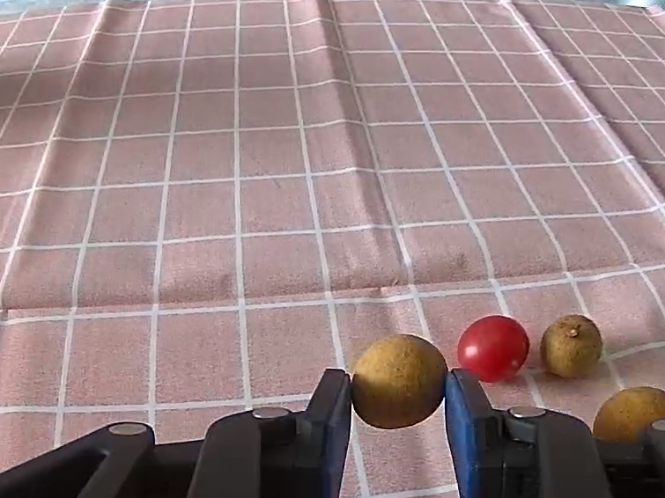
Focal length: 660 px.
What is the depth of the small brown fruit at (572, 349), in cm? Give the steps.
Actual span ≈ 2.5 cm
Opposite edges: (572, 315), (572, 377)
Span in pixels = 377 - 315 = 62 px
Distance from the camera = focal length × actual span / span in pixels = 660 × 2.5 / 62 = 26.6 cm
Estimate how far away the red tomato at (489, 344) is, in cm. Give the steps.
Actual span ≈ 2.7 cm
Opposite edges: (466, 329), (522, 365)
Span in pixels = √((522 - 466)² + (365 - 329)²) = 67 px
Distance from the camera = focal length × actual span / span in pixels = 660 × 2.7 / 67 = 26.6 cm
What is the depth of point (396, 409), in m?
0.144
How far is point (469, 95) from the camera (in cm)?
42.6
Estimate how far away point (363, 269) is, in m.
0.295
